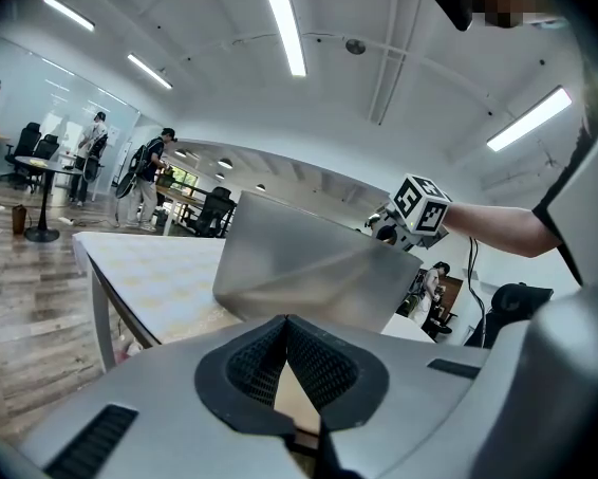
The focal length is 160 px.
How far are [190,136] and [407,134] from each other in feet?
18.603

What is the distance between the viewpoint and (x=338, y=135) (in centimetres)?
306.7

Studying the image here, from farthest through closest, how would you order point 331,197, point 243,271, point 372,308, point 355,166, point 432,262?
1. point 331,197
2. point 432,262
3. point 355,166
4. point 243,271
5. point 372,308

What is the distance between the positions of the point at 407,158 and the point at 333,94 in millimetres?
2104

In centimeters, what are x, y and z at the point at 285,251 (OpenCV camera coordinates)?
(-2.2, 2.0, 27.2)

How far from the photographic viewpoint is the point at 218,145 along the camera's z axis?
362.7 cm

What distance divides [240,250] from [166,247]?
1.234 ft

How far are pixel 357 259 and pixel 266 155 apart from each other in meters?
3.920

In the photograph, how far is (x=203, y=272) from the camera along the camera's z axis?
1.393ft

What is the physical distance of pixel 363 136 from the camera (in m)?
2.981

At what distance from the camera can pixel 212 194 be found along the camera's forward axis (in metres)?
2.325

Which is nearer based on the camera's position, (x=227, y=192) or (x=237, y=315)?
(x=237, y=315)

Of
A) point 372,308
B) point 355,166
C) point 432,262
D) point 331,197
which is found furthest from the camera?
point 331,197

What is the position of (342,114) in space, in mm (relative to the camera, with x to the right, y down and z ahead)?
(1011, -2737, 2967)

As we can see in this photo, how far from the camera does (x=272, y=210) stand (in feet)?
0.912

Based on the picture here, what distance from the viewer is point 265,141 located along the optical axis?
3326 millimetres

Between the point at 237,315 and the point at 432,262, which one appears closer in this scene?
the point at 237,315

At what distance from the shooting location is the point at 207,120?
11.467 ft

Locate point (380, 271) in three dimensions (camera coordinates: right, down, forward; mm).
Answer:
(130, 50, 239)

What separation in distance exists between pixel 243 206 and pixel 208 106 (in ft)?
18.232

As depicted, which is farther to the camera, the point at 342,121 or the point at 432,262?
the point at 432,262

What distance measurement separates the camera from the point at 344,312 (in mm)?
245

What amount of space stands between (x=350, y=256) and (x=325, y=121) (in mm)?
3891
